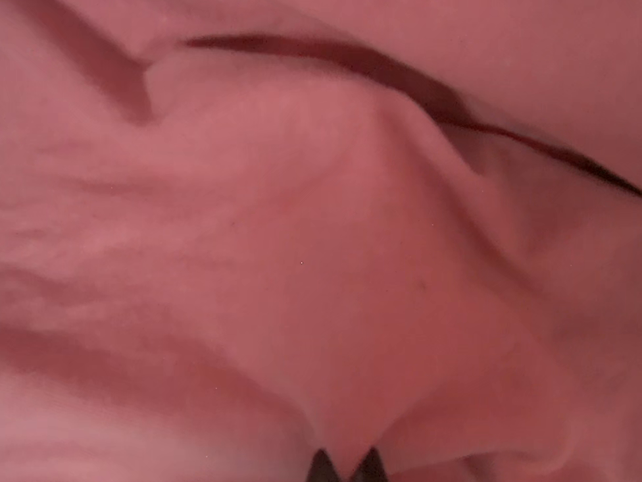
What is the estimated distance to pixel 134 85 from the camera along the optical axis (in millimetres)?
121

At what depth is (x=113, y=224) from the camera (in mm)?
124

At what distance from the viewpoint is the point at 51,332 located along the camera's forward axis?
12.7 centimetres

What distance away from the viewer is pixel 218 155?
117mm

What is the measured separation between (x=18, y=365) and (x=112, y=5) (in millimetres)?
94

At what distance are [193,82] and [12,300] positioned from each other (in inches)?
3.00

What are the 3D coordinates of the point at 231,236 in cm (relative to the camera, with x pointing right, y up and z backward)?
(-2.4, 0.2, -12.0)

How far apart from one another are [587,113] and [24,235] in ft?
0.509

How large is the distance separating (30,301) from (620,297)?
0.168 meters

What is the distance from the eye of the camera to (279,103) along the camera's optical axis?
110mm

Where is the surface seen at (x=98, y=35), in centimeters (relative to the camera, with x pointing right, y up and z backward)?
(-6.0, 5.2, -12.0)

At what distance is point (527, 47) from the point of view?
0.103 m

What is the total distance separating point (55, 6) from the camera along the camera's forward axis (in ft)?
0.395

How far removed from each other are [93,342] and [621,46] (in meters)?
0.155

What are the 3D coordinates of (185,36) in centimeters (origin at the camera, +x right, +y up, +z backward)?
(-3.6, 5.1, -11.8)

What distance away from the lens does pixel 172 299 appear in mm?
125

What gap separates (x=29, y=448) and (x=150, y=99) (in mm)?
98

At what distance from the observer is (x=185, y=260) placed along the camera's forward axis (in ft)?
0.404
